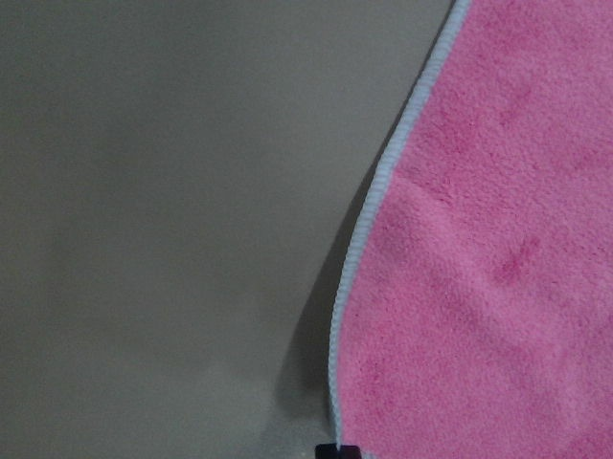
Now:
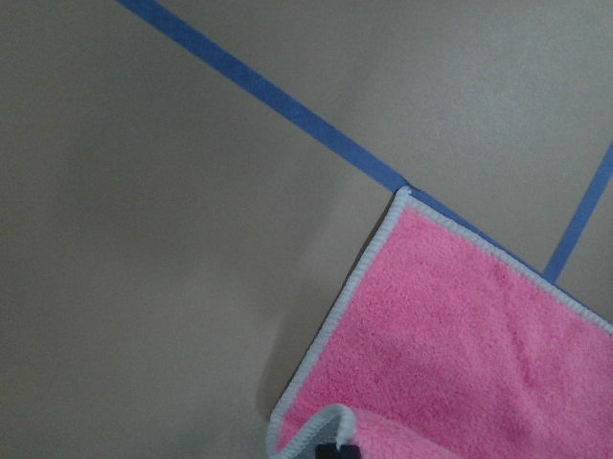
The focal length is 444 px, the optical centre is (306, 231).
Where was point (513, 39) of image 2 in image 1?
out of view
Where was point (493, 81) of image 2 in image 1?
out of view
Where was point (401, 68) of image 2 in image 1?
out of view
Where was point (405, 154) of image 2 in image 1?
out of view
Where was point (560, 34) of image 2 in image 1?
out of view
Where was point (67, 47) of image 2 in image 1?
out of view
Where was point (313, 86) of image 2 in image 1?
out of view
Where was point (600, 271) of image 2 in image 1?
out of view
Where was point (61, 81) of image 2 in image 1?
out of view
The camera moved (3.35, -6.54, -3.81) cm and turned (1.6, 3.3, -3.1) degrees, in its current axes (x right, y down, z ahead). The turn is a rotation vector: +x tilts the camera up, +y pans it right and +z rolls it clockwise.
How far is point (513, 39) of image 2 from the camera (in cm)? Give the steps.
In image 1: out of view, so can't triangulate
Depth by eye ~ 24.0 cm
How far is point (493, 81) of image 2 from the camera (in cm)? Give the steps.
In image 1: out of view, so can't triangulate
Depth by eye ~ 23.9 cm
